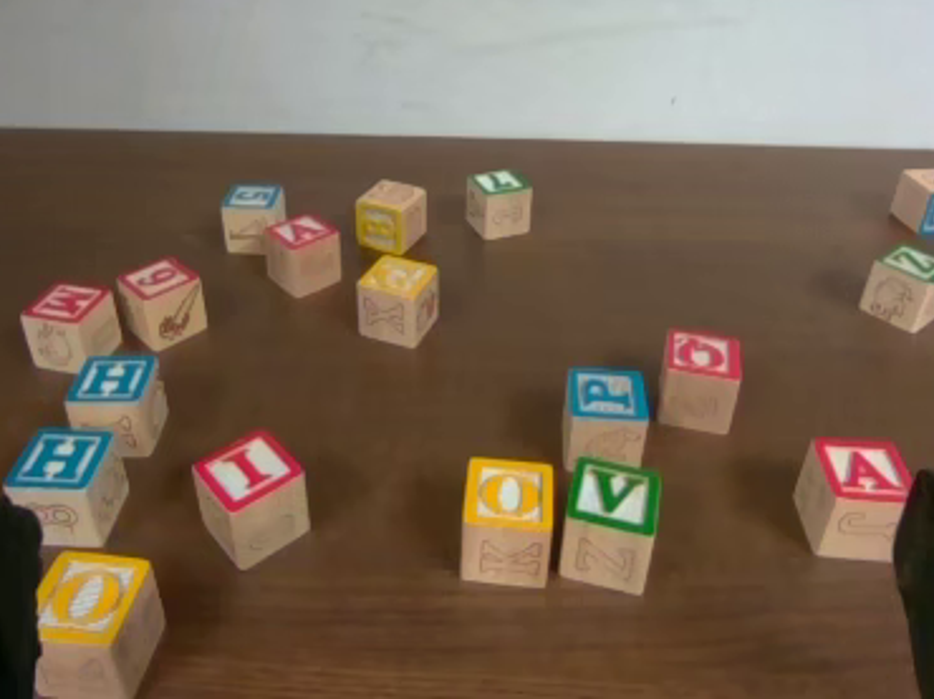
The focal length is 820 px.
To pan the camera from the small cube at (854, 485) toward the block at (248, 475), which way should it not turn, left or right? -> Right.
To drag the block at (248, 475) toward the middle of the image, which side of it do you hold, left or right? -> Right.
